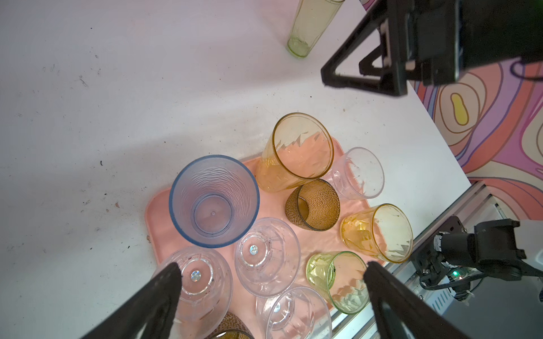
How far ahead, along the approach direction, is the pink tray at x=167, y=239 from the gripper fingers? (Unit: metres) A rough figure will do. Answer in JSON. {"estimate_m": 0.14}
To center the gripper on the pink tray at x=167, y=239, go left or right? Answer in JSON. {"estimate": "left"}
